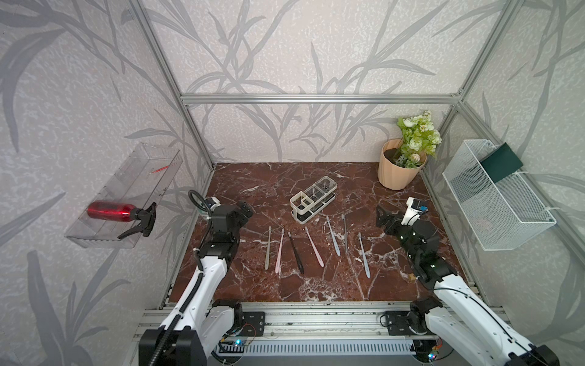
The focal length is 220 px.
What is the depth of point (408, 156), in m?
1.01
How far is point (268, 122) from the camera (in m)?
1.08
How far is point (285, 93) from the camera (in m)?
0.97
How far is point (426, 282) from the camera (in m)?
0.59
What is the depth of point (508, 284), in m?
0.76
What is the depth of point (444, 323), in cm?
58.7
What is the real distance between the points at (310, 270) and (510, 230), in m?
0.64
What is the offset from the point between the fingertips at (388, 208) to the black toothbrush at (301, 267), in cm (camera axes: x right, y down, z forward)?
-31.3, 23.6, 7.1
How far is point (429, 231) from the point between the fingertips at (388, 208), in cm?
21.6
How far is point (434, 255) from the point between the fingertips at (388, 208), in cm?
22.2
